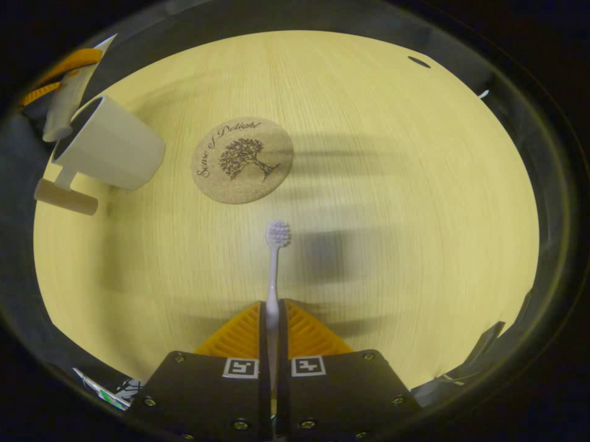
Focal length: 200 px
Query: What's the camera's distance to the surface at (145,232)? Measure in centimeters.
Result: Estimated at 15 centimeters.
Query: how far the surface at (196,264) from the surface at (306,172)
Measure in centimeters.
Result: Roughly 13 centimeters.
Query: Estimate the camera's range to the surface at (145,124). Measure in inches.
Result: Estimated at 5 inches.
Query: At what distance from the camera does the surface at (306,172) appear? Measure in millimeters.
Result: The surface at (306,172) sits about 156 millimeters away.
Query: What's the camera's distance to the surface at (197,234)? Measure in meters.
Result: Maybe 0.15 meters.
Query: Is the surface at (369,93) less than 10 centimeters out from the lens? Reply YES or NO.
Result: NO
